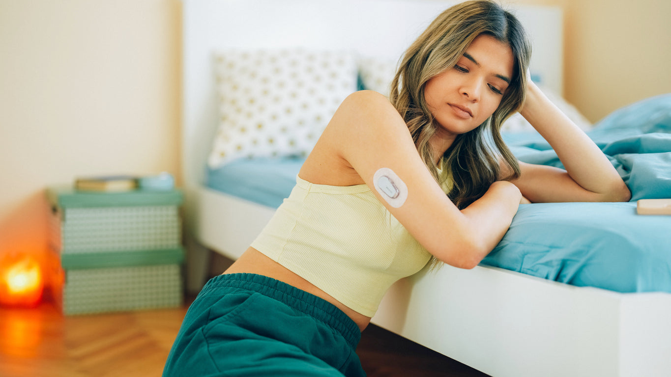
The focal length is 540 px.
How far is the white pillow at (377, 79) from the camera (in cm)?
240.4
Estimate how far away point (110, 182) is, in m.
2.146
